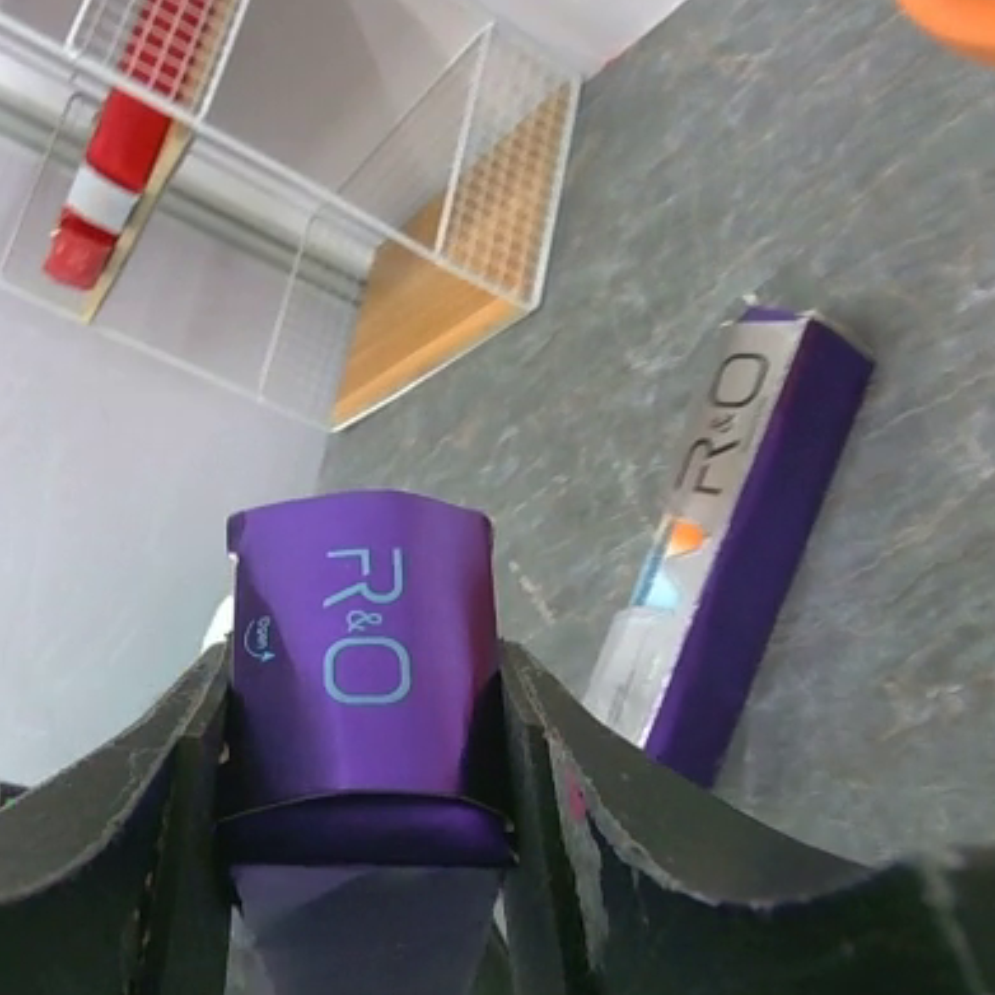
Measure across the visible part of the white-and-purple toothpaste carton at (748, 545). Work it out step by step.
Actual span ≈ 5.4 cm
Opposite edges: (666, 514), (797, 564)
Apparent span = sqrt((797 - 666)^2 + (564 - 514)^2) = 140 px
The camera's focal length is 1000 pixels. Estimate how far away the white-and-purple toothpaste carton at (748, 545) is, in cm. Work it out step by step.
Depth = focal length * actual span / apparent span = 1000 * 5.4 / 140 = 38.6 cm
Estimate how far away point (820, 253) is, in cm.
44.5
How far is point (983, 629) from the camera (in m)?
0.320
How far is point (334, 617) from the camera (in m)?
0.127
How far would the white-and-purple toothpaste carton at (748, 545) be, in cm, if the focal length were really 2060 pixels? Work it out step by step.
Depth = focal length * actual span / apparent span = 2060 * 5.4 / 140 = 79.5 cm
